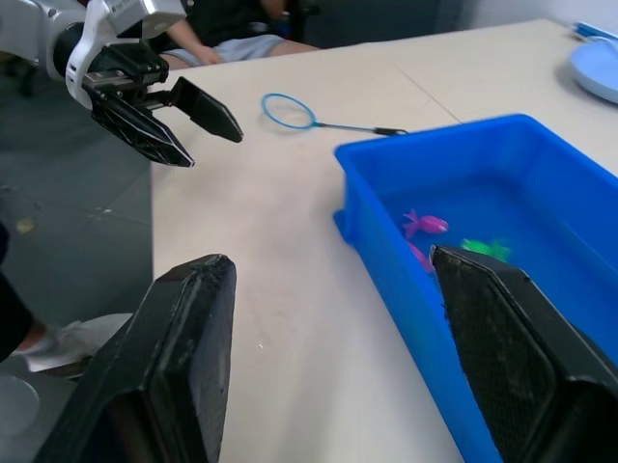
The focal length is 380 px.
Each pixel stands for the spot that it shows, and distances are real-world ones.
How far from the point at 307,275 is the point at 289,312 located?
0.131ft

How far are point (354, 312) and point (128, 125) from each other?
0.225m

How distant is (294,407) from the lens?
258 millimetres

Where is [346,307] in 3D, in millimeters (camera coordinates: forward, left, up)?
(312, -31, -64)

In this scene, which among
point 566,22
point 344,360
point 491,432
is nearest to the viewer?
point 491,432

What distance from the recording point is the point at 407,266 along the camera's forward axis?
0.235 metres

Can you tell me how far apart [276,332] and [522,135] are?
0.921ft

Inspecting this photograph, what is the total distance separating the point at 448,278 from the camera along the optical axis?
0.092 meters

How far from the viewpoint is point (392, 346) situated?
28.7 cm

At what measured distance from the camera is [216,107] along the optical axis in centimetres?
33.1

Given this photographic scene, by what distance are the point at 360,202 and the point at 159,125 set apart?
161 millimetres

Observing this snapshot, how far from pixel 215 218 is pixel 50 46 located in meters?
0.197

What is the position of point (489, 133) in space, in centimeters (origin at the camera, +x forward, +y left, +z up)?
(33.0, -16.0, 8.5)

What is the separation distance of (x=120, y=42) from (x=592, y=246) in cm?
41.7

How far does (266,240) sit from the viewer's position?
0.366m

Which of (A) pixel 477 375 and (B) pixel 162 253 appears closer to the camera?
(A) pixel 477 375

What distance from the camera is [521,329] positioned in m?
0.061

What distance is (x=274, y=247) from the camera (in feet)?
1.181

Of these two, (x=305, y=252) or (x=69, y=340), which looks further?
(x=69, y=340)

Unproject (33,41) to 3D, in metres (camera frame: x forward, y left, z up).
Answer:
(0.296, 0.219, 0.150)

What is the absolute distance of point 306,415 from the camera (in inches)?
10.04

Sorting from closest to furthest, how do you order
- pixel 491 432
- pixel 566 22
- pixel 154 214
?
pixel 491 432, pixel 154 214, pixel 566 22

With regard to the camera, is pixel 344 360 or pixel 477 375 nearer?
pixel 477 375
